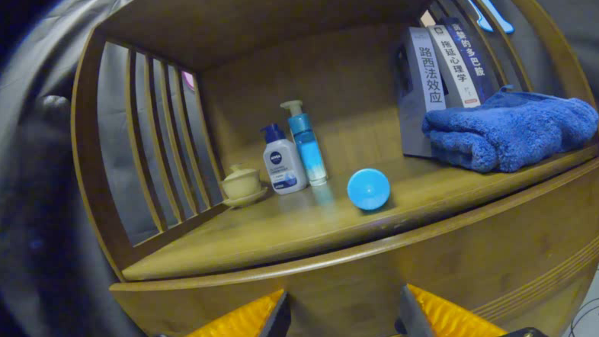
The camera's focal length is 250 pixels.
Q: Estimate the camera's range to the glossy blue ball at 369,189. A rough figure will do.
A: The camera is separated from the glossy blue ball at 369,189 by 17cm.
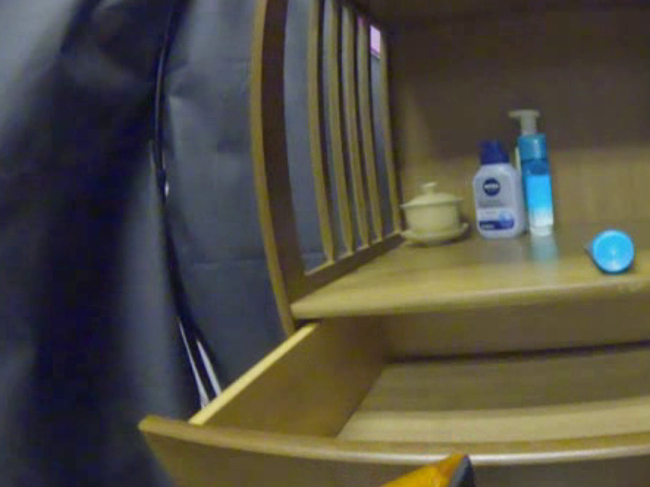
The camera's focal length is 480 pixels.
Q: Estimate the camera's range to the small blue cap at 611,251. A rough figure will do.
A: The camera is separated from the small blue cap at 611,251 by 31cm.
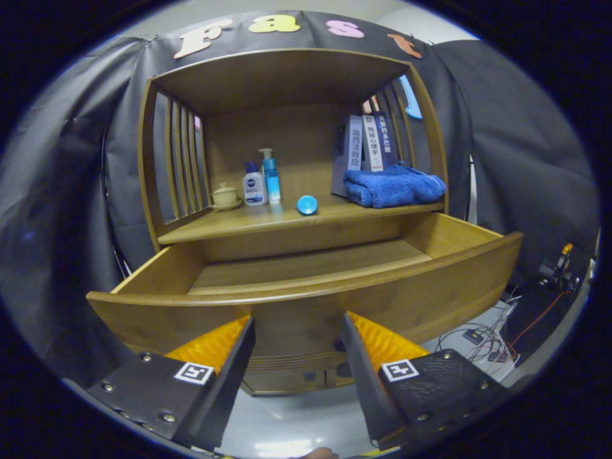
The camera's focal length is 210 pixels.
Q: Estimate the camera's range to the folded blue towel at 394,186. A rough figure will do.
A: The camera is separated from the folded blue towel at 394,186 by 33cm.
